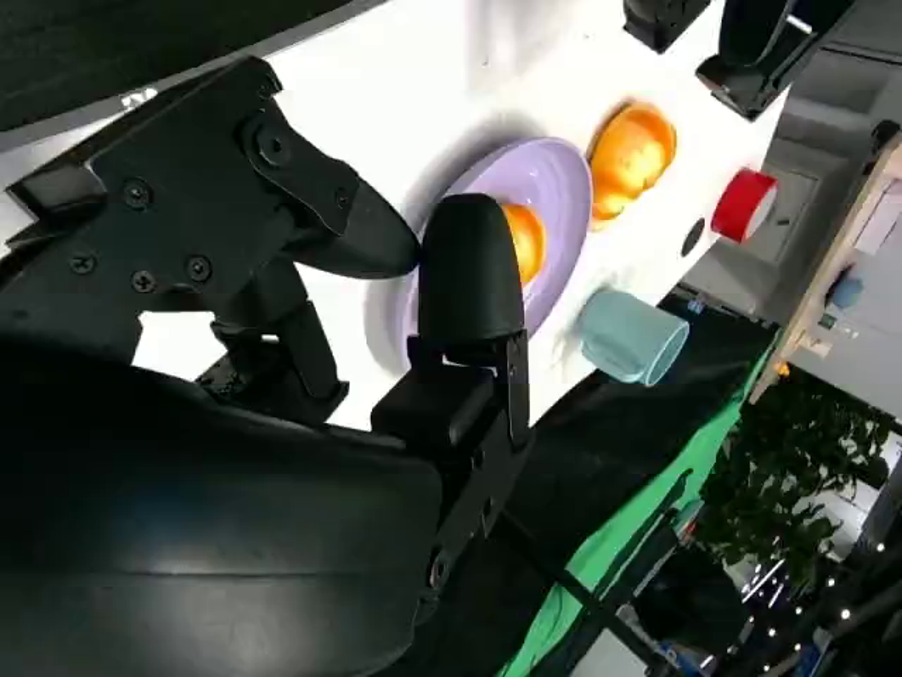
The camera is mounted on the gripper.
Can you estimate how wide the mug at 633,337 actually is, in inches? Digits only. 4.5
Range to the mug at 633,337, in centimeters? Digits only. 55.3
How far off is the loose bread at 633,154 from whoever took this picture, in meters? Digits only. 0.415
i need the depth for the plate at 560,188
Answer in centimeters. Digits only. 40.2
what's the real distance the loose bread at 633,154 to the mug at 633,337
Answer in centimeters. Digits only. 20.0
